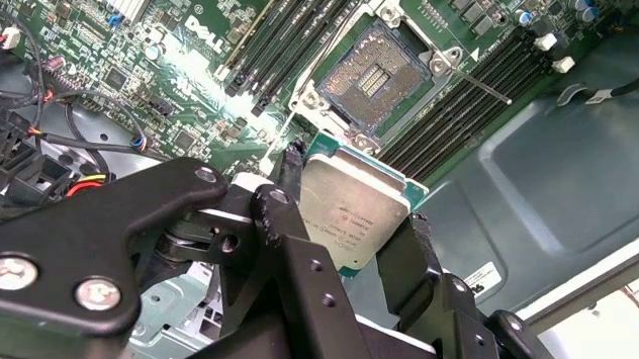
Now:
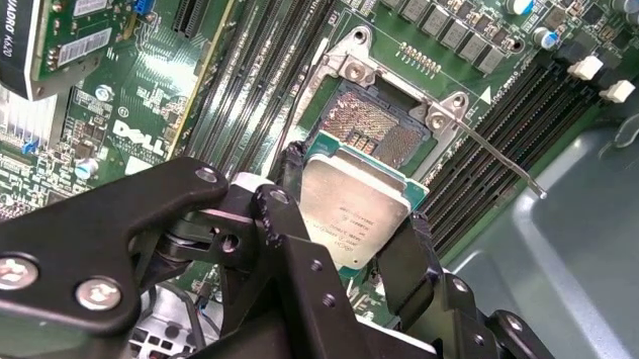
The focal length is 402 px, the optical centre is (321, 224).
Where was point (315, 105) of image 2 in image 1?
[351, 36]
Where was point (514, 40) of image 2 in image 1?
[501, 15]
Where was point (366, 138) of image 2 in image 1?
[383, 70]
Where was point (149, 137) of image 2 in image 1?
[213, 35]
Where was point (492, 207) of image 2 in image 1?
[464, 147]
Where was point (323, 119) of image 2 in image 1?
[354, 48]
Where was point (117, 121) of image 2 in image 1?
[191, 16]
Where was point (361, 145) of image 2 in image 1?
[378, 75]
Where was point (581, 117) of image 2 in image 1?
[537, 83]
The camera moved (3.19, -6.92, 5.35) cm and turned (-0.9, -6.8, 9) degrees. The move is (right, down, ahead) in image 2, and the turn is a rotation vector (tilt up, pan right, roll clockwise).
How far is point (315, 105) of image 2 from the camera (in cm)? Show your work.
Same point in image 1: (351, 36)
Lens distortion: small
With the camera's turn undone = (351, 36) rotated by (0.9, 6.8, -9) degrees = (369, 20)
Parallax in y = 20 - 105 = -85 px
Pixels from centre = 20 - 224 = -204 px
Depth = (focal length · move down - pixels from centre · move ahead) / parallax = (402 · (-6.92) - (-204) · 5.35) / (-85) = (-2781.84 - (-1091.4)) / (-85) = -1690.44 / (-85) = 19.9 cm
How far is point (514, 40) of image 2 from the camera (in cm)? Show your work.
Same point in image 1: (501, 15)
Lens distortion: small
With the camera's turn undone = (501, 15) rotated by (0.9, 6.8, -9) degrees = (525, -37)
Parallax in y = -37 - 40 = -77 px
Pixels from centre = -37 - 224 = -261 px
Depth = (focal length · move down - pixels from centre · move ahead) / parallax = (402 · (-6.92) - (-261) · 5.35) / (-77) = (-2781.84 - (-1396.35)) / (-77) = -1385.49 / (-77) = 18.0 cm
